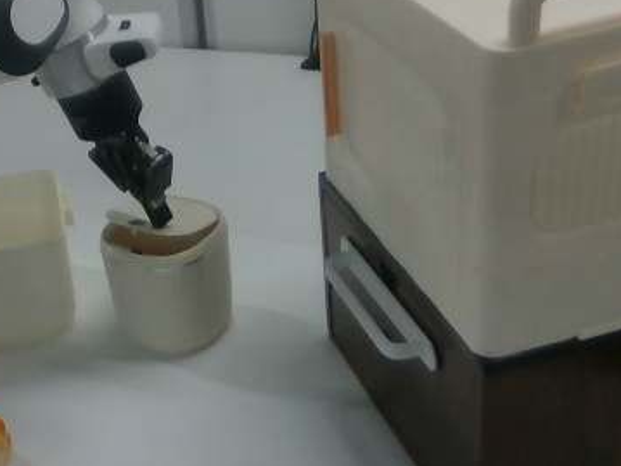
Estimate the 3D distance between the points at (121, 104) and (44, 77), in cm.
7.9
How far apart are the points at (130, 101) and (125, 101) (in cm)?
0.7
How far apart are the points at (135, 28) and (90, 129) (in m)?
0.108
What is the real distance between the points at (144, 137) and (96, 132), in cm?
4.9
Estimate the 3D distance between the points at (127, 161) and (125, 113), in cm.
5.6
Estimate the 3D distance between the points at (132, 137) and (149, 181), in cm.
4.8
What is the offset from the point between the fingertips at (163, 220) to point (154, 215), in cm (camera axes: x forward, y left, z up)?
-1.7, 0.9, 0.4
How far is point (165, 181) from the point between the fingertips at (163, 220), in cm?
6.2
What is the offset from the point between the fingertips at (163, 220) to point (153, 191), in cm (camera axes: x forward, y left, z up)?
-6.0, 1.0, 2.6
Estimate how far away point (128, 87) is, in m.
1.023
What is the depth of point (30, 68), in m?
0.914
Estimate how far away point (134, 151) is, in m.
1.036
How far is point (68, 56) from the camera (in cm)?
97.3
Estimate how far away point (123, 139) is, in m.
1.034
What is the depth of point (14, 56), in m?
0.889
